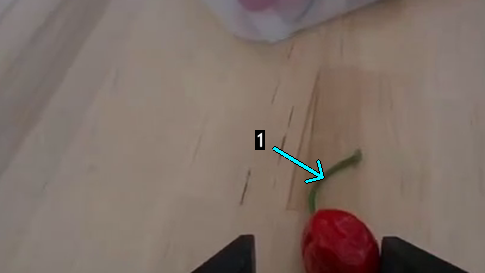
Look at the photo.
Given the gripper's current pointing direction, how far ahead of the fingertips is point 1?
4.1 cm
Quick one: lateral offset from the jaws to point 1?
0.4 cm to the right
